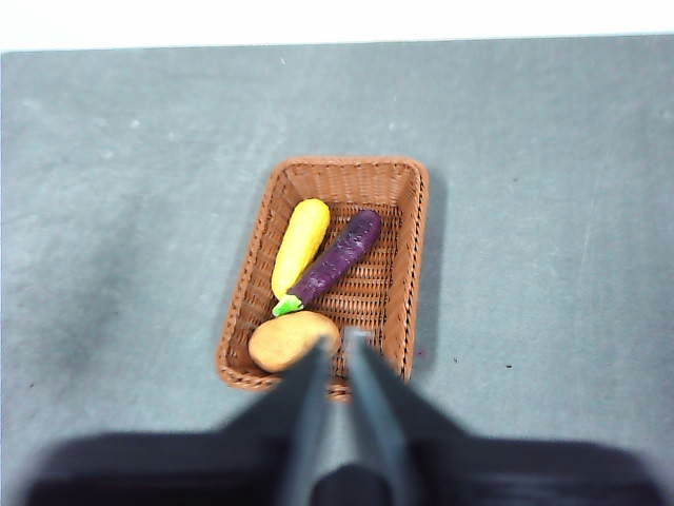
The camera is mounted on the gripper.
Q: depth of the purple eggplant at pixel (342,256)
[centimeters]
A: Roughly 52.1 cm.
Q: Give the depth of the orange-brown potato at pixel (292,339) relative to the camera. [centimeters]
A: Approximately 45.9 cm.
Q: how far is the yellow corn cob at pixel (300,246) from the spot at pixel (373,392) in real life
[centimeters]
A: Around 44.5 cm, point to point.
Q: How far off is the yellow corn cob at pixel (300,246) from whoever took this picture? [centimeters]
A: Around 53.3 cm.
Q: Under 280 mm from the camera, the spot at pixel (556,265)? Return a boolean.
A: False
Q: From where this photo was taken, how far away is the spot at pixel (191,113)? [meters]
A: Depth: 0.762 m.
